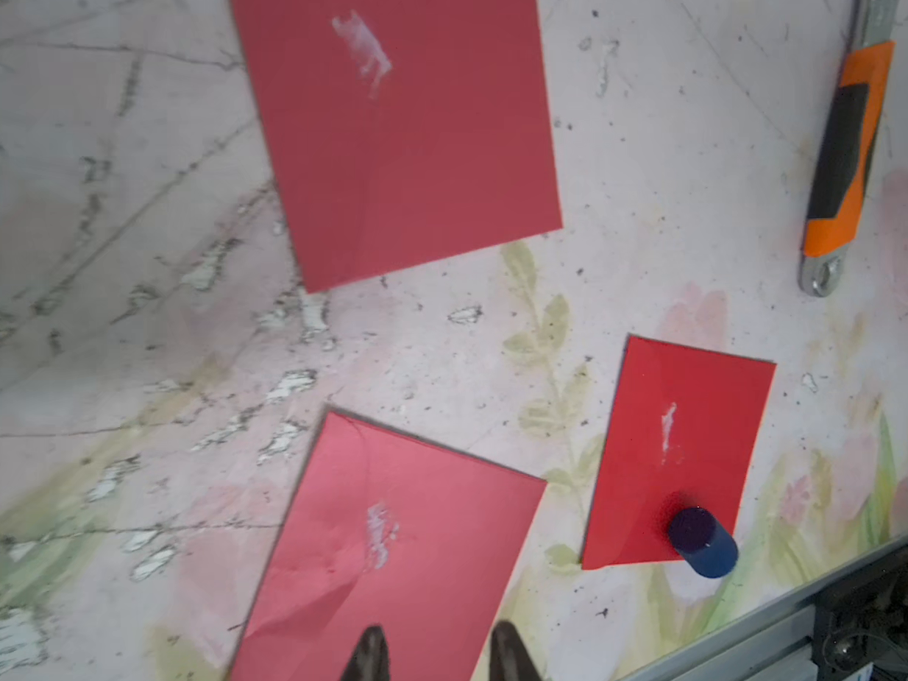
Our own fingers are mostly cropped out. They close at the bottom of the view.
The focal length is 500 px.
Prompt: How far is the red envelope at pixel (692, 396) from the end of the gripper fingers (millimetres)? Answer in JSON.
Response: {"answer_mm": 212}

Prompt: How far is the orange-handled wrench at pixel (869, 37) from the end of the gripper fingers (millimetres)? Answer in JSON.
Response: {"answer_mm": 334}

